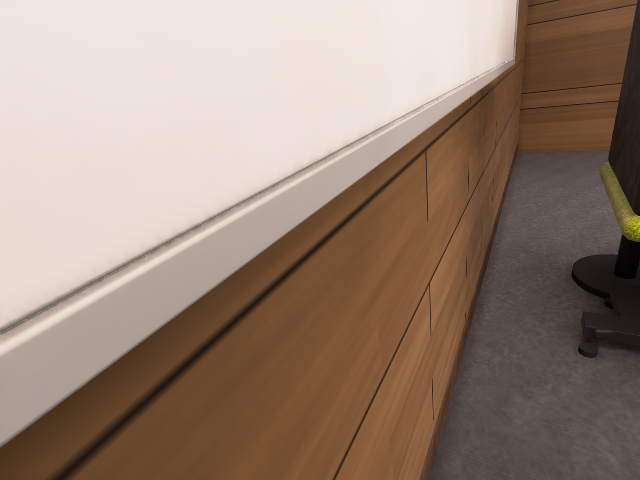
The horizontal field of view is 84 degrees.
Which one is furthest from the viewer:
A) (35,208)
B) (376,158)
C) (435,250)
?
(435,250)

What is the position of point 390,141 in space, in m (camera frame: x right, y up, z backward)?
(0.049, 0.068, -0.247)

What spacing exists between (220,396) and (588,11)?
3.685 meters

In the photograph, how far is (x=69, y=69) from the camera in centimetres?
8.1

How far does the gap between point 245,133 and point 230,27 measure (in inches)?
1.36

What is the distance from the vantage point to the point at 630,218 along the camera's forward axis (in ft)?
2.610

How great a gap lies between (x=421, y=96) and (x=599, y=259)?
5.413 ft

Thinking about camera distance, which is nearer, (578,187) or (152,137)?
(152,137)

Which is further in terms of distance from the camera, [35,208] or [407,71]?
[407,71]

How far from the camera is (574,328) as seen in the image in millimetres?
1226

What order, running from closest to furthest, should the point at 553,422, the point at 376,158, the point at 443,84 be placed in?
1. the point at 376,158
2. the point at 443,84
3. the point at 553,422

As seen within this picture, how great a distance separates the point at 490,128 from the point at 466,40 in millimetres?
999

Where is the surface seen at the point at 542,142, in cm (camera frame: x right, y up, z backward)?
(198.6, 87.0, -316.4)

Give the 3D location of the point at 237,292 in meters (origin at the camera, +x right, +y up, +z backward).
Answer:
(-0.053, -0.034, -0.229)

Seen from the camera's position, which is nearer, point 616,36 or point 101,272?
point 101,272

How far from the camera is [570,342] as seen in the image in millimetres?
1173

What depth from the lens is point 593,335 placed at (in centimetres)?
108.6

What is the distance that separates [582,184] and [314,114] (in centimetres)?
284.9

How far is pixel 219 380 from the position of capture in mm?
222

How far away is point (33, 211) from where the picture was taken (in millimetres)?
77

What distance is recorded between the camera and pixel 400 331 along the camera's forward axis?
553 mm

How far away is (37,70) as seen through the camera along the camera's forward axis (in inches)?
2.97
